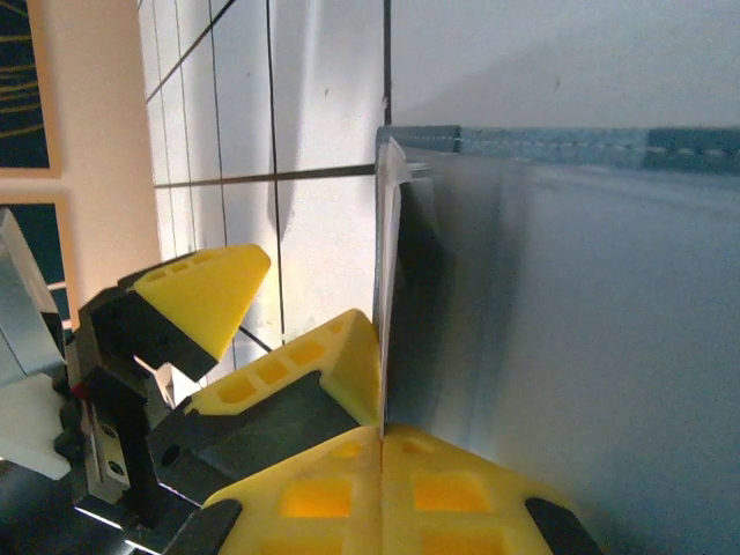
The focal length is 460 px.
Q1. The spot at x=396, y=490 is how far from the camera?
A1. Maybe 65 mm.

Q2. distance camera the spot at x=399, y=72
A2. Looks like 140 mm.

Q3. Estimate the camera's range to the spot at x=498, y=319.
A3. Roughly 105 mm.

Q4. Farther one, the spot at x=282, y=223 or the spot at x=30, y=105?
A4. The spot at x=30, y=105 is further away.

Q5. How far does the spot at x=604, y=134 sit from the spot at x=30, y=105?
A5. They're about 684 mm apart.

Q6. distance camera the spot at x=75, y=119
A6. 579 mm, roughly.

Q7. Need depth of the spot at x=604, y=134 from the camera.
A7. About 87 mm.

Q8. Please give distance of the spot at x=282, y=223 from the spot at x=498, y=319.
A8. Just about 153 mm.

